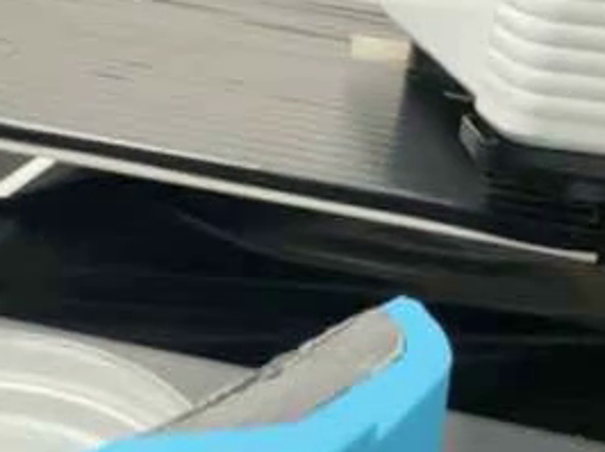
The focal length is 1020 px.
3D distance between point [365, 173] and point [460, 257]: 42 centimetres.
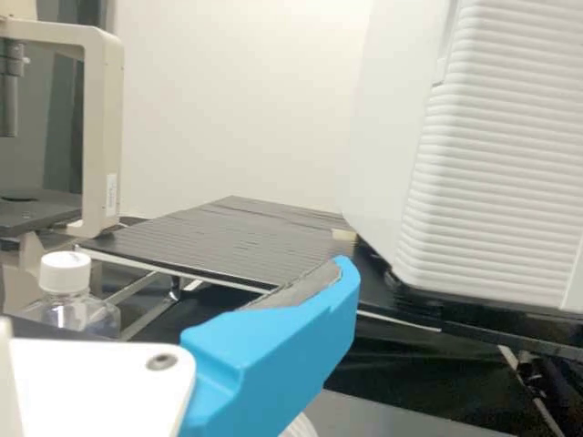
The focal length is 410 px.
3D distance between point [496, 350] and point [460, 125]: 58 centimetres.
